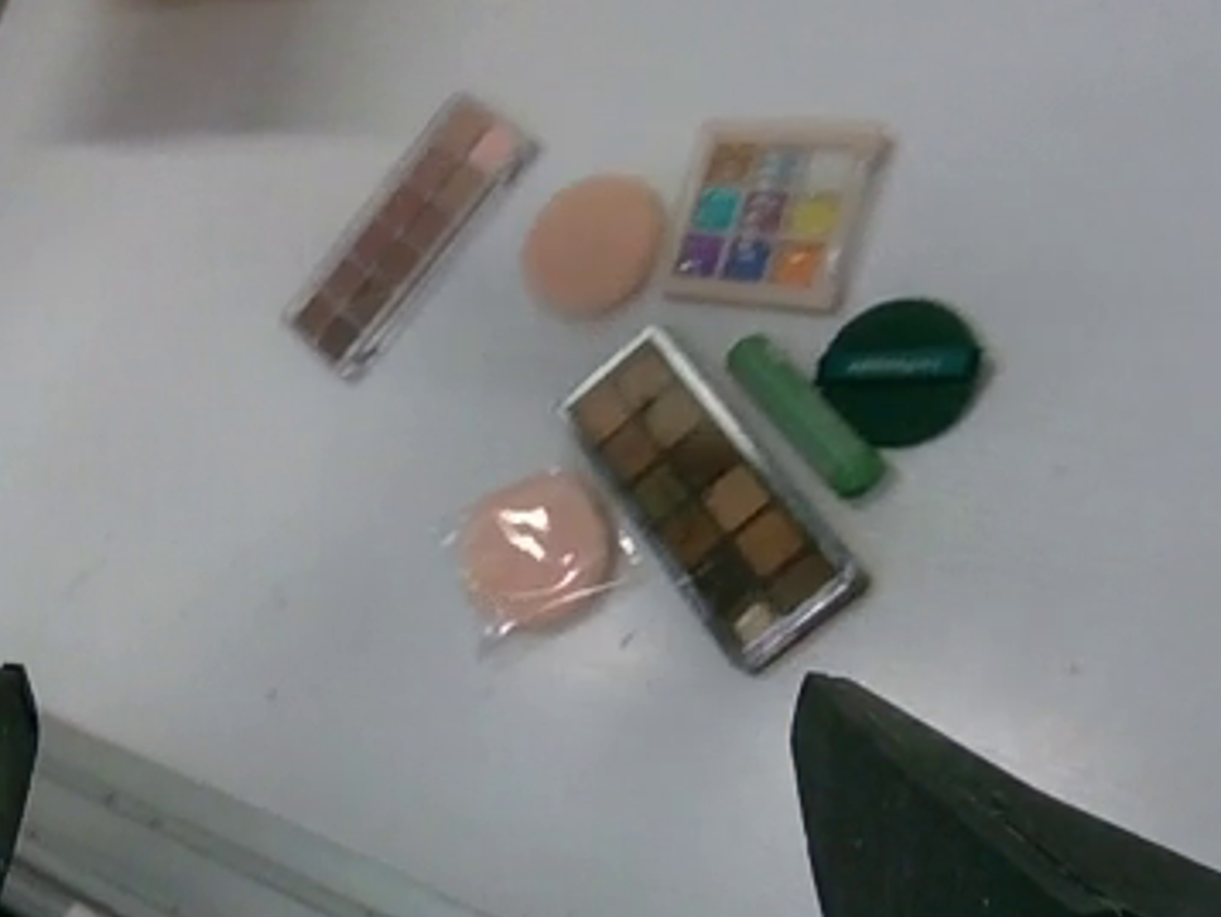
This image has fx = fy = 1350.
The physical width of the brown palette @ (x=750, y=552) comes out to 1.9 in.
